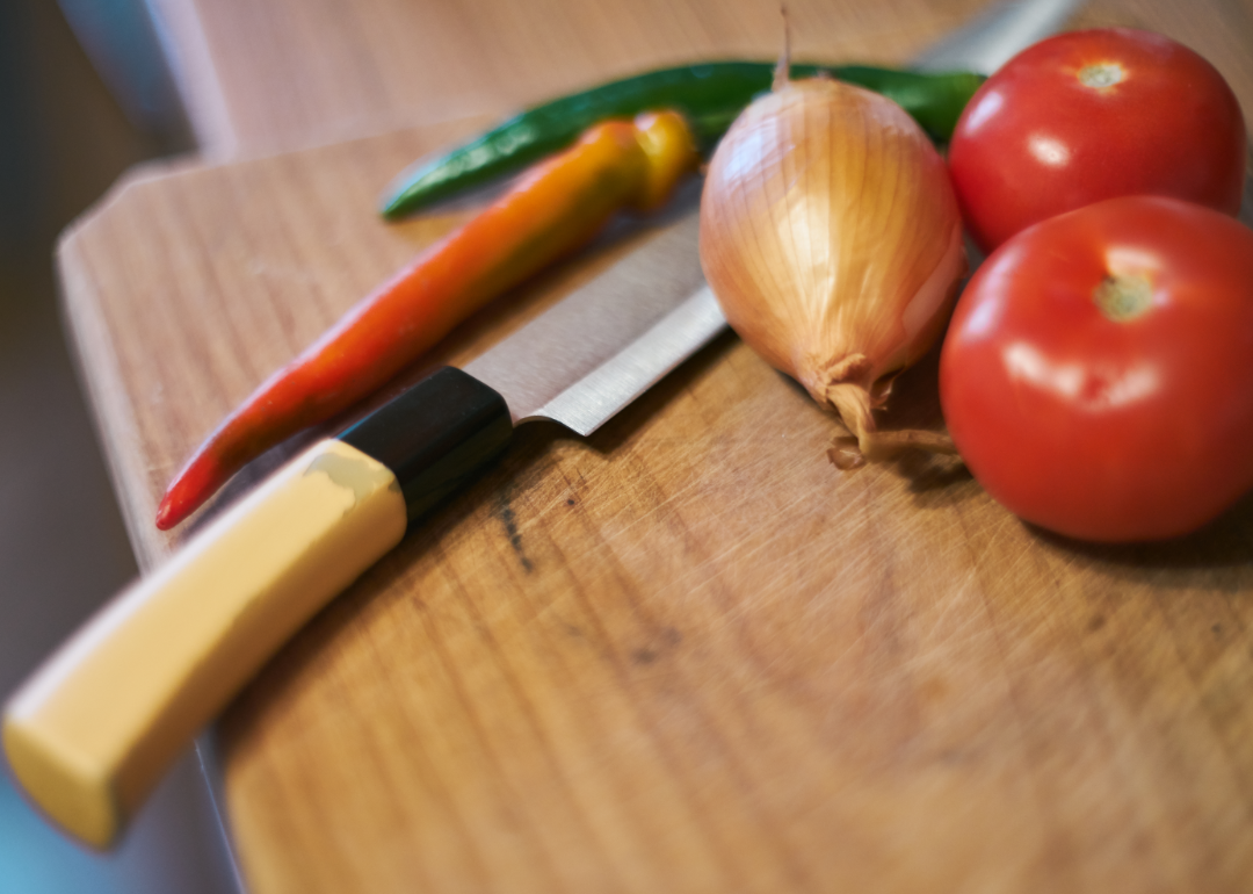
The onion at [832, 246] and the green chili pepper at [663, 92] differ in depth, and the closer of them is the onion.
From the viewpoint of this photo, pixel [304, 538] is 9.3 inches away.
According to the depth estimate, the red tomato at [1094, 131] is 10.5 inches from the camera.
